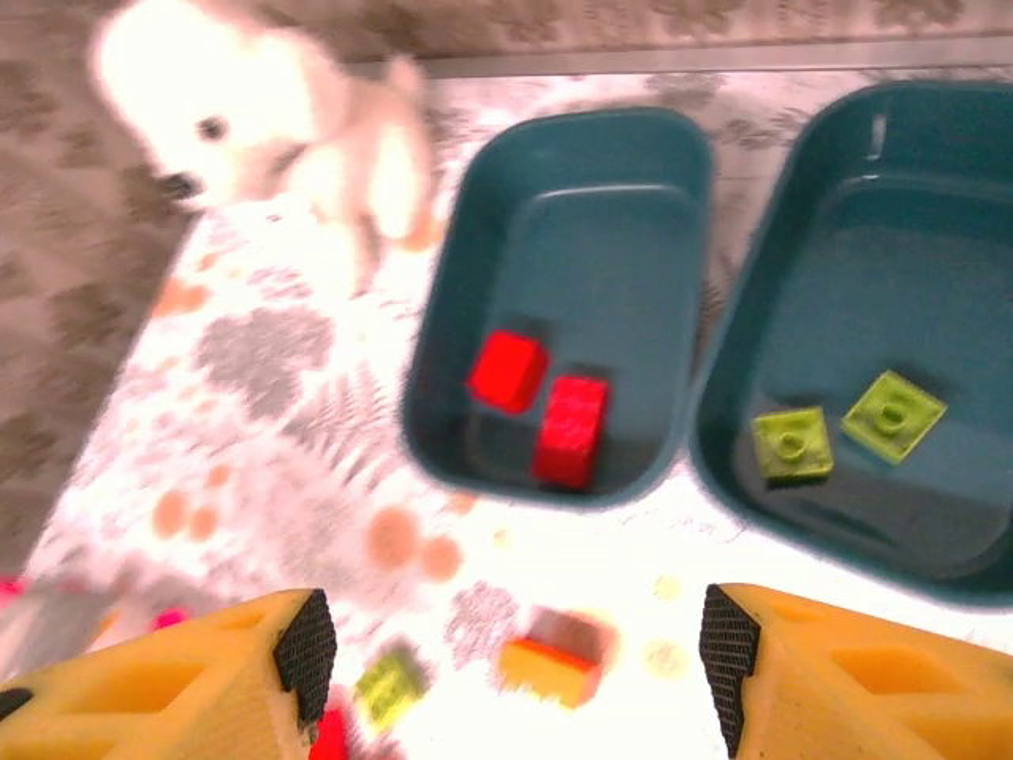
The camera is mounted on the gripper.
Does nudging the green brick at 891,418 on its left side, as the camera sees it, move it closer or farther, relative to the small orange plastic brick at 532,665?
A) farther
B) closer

A) farther

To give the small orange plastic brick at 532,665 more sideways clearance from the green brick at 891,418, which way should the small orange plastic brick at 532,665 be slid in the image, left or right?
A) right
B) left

B) left

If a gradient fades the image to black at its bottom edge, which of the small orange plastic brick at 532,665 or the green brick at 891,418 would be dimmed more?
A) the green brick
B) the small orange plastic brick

B) the small orange plastic brick

